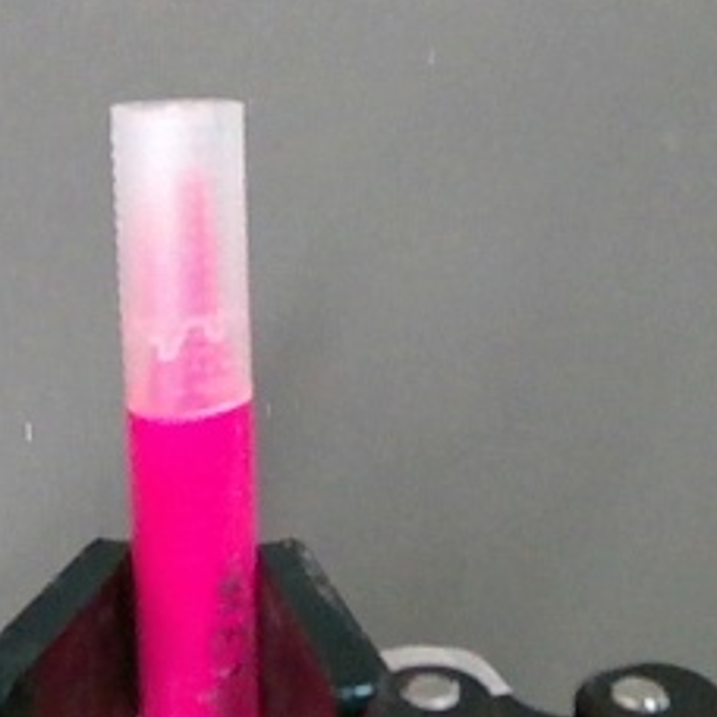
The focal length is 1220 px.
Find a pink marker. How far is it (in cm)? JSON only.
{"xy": [180, 152], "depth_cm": 13.7}
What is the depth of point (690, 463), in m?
0.35
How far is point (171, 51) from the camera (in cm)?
33.6
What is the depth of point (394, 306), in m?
0.33
